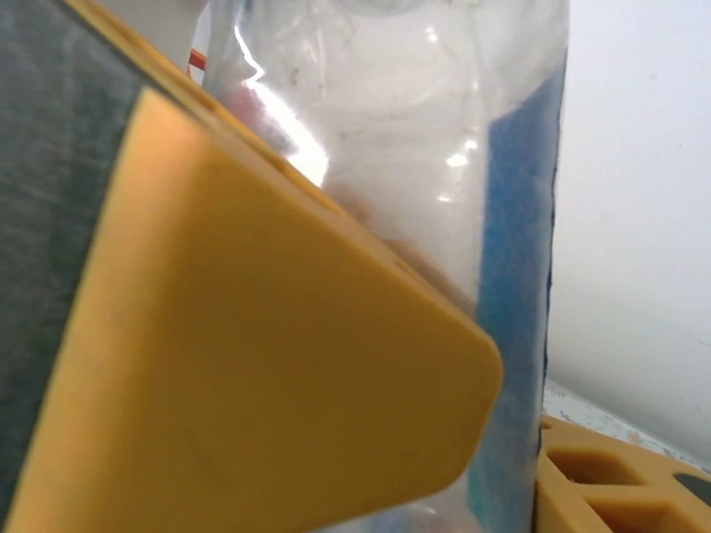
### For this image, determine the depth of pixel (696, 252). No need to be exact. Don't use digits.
Forty-eight centimetres

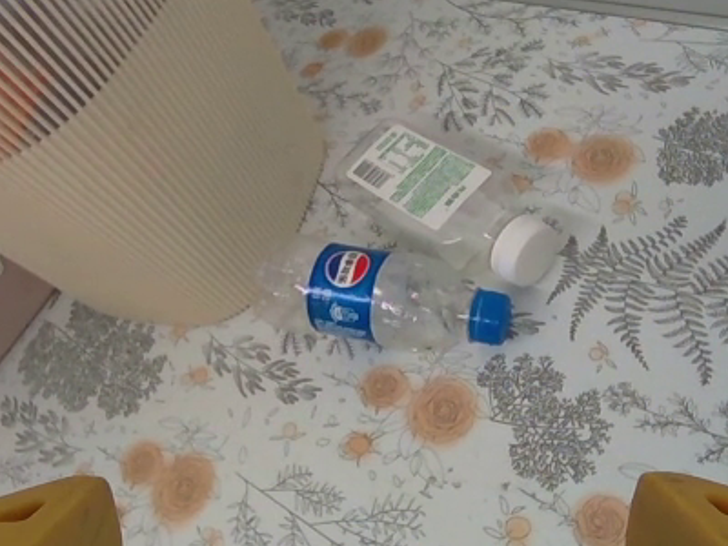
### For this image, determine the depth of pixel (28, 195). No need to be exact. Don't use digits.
Thirty-nine centimetres

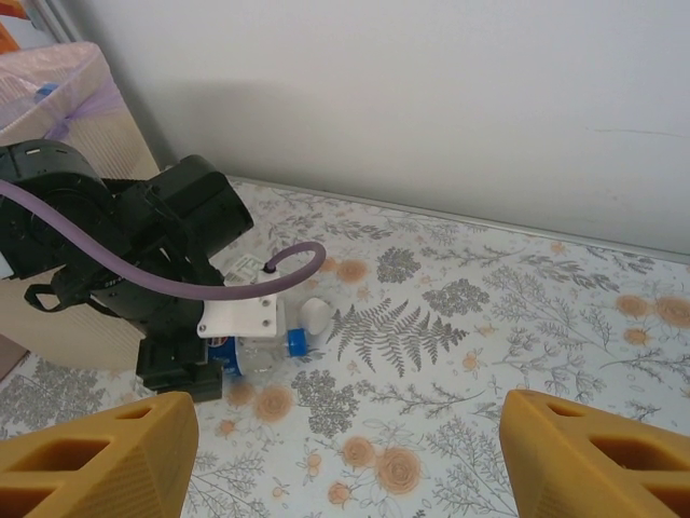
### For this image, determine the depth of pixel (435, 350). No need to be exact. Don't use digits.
Forty-six centimetres

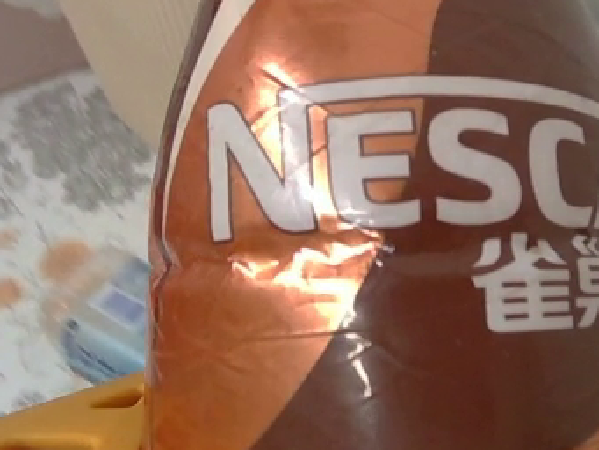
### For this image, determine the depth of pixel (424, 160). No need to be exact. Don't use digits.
Six centimetres

